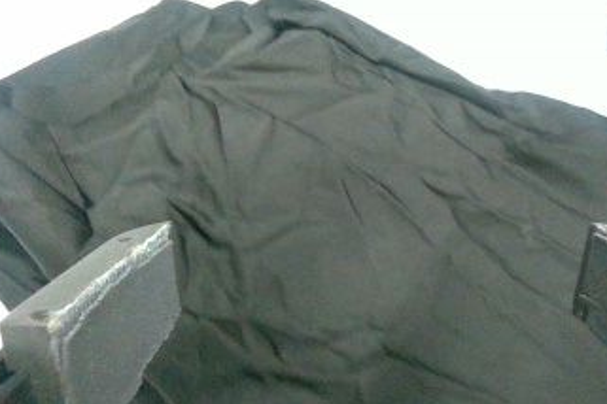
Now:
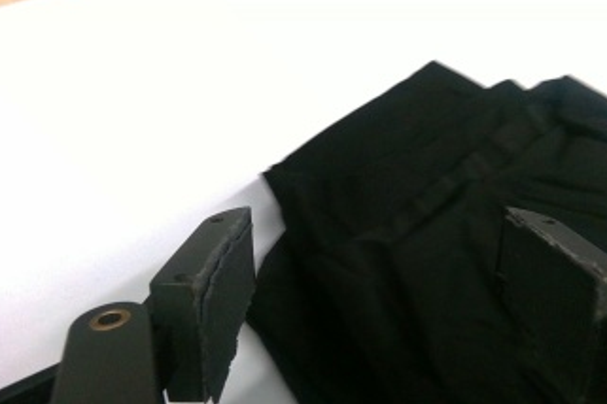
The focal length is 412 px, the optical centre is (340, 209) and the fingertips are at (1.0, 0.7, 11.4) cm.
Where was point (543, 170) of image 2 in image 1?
[248, 60]
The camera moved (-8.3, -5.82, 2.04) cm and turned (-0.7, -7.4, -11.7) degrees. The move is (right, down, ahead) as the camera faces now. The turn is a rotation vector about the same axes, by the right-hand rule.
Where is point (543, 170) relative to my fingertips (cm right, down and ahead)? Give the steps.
Match in image 1: (248, 60)
Lens distortion: small
Without the rotation = (248, 60) rotated by (0.7, 7.4, 11.7) degrees = (334, 47)
Parallax in x = 334 - 543 = -209 px
Pixels from centre = 334 - 340 = -6 px
Depth = (focal length * move right - pixels from centre * move ahead) / parallax = (412 * (-8.3) - (-6) * 2.04) / (-209) = (-3419.6 - (-12.24)) / (-209) = -3407.36 / (-209) = 16.3 cm
Right of the camera = (x - centre x) * depth / focal length = (543 - 340) * 16.3 / 412 = 8.0 cm
Down from the camera = (y - centre y) * depth / focal length = (170 - 209) * 16.3 / 412 = -1.5 cm
Offset = (right, down, depth) - fingertips = (8.0, -1.5, 16.3) - (1.0, 0.7, 11.4) = (7.0, -2.2, 4.9) cm
Would closing now pinch that exact spot? no
